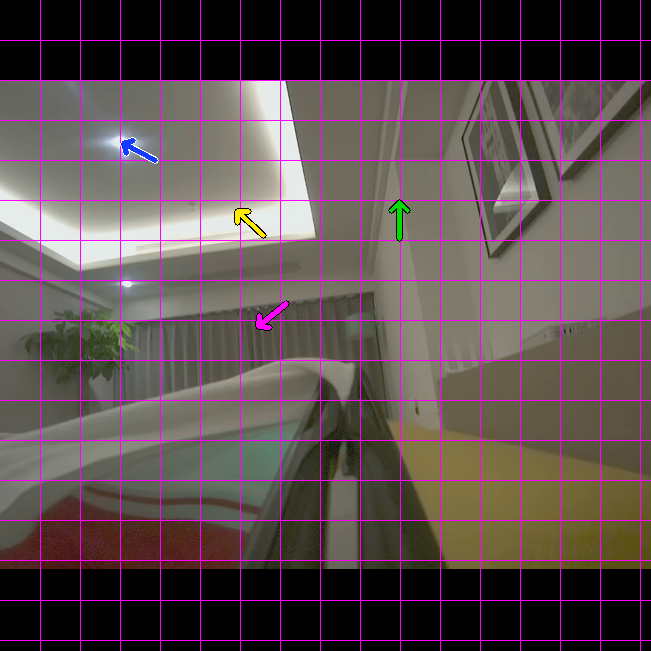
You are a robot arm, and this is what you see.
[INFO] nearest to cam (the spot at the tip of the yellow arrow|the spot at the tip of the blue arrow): the spot at the tip of the blue arrow
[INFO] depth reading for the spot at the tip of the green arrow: 1.96 m
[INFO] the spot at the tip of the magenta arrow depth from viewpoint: 3.81 m
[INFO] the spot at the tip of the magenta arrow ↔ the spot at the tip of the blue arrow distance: 2.07 m
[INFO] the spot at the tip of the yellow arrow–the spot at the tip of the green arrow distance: 1.49 m
